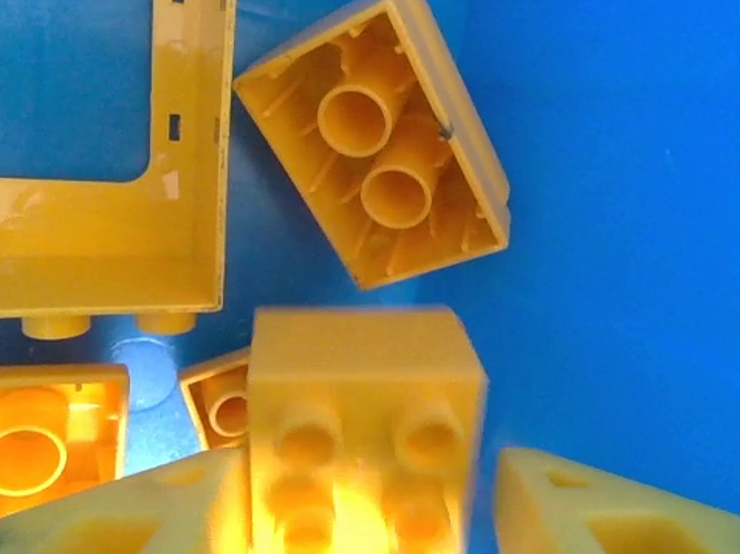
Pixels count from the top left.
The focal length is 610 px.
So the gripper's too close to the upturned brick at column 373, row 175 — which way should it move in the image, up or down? down
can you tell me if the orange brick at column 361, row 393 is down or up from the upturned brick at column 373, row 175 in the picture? down
